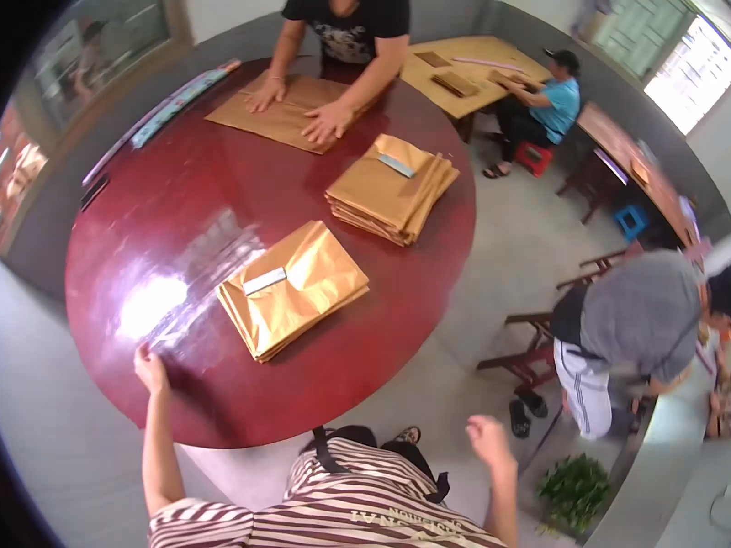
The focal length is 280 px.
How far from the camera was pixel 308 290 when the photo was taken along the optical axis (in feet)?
1.750

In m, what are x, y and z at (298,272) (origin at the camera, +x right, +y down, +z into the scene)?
(-0.133, -0.002, 0.546)

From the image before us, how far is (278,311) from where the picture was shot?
50.5cm

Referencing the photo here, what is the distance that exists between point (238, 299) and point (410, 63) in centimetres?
185.6

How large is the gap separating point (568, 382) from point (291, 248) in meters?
0.982

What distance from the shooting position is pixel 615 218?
163.8 cm

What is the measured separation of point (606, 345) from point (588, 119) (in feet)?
6.352

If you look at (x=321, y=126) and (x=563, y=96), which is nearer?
(x=321, y=126)

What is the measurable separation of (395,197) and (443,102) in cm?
109.3

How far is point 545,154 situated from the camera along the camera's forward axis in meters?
1.808

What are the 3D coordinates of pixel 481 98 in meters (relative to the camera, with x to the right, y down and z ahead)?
(0.667, -1.087, 1.373)

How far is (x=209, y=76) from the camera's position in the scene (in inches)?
31.47

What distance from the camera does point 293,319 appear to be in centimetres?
49.8

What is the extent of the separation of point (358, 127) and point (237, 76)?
61.3 cm

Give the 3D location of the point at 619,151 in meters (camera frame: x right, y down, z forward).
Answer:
(1.926, -0.990, 1.359)

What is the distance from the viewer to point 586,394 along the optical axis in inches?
27.08

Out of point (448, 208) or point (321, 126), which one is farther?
point (321, 126)

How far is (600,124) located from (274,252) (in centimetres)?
248.7

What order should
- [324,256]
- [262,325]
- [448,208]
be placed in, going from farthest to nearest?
[448,208] > [324,256] > [262,325]

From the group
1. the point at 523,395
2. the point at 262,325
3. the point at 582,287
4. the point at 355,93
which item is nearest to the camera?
the point at 262,325

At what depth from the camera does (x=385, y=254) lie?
62.0 cm

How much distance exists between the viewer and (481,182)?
1628mm

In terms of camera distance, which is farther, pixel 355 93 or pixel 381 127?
pixel 381 127
